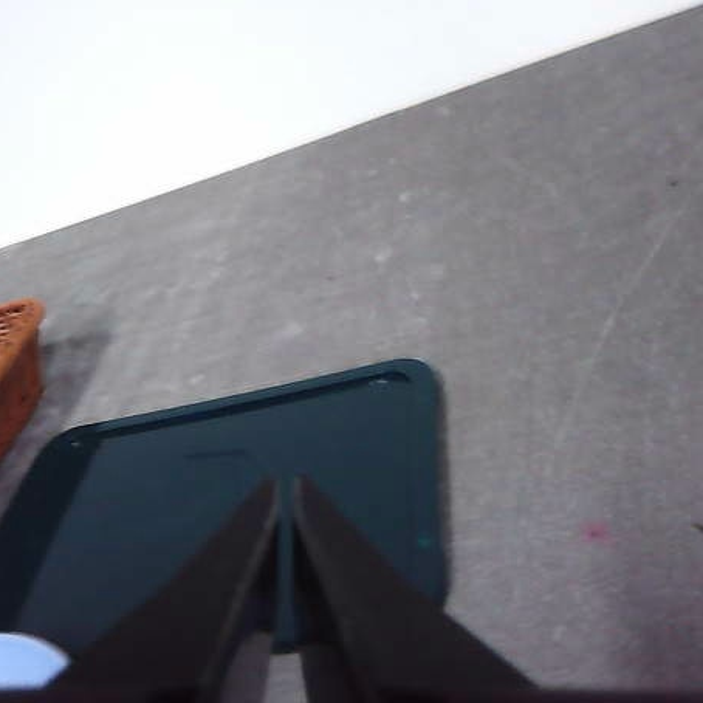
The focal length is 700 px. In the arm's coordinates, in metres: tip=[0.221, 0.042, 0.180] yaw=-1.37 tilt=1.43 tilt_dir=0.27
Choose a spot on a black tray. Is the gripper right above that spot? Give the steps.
Black tray: at (116, 502)
Where the gripper would land: below the image
Offset right in the image ≈ -0.173 m
Offset up in the image ≈ 0.209 m
Image right, in the arm's axes = (cos(yaw), sin(yaw)) = (cos(-1.37), sin(-1.37)) = (0.199, -0.980)
Image up, in the arm's axes = (-sin(yaw), cos(yaw)) = (0.980, 0.199)
Move = offset right · image right + offset up · image up = -0.173 · (0.199, -0.980) + 0.209 · (0.980, 0.199) = (0.170, 0.211) m
Target = tip + move = (0.221, 0.042) + (0.170, 0.211) = (0.391, 0.253) m
Length of the move = √(0.170² + 0.211²) = 0.271 m
Lined up (within 0.02 m)? 0.271 ≥ 0.02, so no
